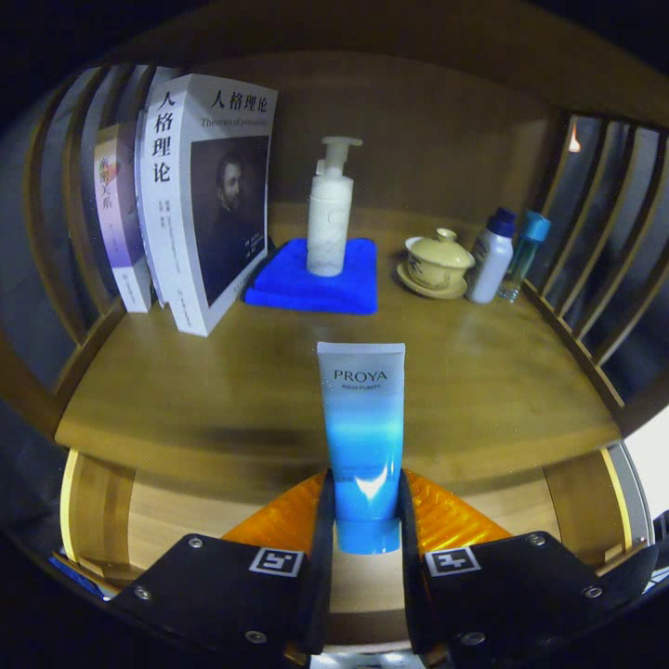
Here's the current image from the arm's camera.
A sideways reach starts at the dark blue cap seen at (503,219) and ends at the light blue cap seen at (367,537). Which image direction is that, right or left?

Left.

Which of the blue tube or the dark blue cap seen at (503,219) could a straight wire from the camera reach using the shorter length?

The blue tube.

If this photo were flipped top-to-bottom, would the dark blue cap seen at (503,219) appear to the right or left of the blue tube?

Right.

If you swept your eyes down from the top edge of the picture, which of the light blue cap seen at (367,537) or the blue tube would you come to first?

The blue tube.

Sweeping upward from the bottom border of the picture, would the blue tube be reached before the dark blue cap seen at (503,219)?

Yes.

